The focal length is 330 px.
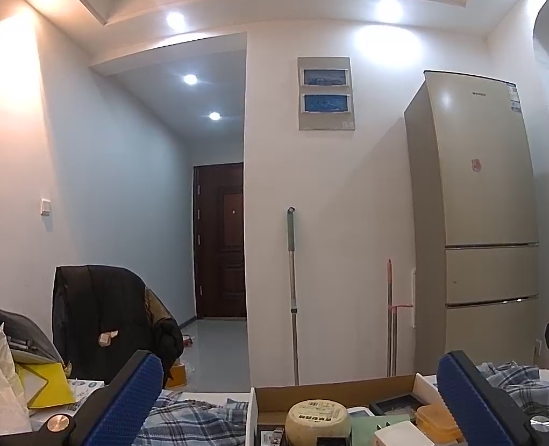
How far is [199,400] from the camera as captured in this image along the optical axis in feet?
1.46

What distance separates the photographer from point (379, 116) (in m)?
1.78

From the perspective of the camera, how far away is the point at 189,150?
4.52 metres

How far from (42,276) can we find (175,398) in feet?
5.71

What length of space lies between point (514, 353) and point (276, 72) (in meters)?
2.01

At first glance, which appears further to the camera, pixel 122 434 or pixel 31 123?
pixel 31 123

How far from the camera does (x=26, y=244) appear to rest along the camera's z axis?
4.954ft

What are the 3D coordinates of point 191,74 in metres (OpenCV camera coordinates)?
(-0.731, -1.291, 2.596)

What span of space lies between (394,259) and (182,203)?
3.17 metres

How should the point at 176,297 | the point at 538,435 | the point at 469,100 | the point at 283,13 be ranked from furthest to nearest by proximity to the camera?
the point at 176,297 → the point at 283,13 → the point at 469,100 → the point at 538,435

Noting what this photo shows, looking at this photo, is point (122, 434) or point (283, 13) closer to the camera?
point (122, 434)

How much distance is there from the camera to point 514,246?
1.17 meters

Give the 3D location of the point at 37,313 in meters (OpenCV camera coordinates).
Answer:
(-1.422, 0.487, 1.541)

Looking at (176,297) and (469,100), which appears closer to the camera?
(469,100)

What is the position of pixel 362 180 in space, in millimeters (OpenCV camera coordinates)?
(479, -237, 1761)

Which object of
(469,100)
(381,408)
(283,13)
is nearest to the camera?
(381,408)

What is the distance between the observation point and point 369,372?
1.64 metres

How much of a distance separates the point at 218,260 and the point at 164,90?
2.41 metres

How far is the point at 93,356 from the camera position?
1253mm

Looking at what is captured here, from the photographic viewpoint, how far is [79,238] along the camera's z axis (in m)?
2.06

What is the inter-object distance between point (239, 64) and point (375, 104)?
125.6 cm

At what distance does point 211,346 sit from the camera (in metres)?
3.06

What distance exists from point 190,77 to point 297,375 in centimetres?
247.6
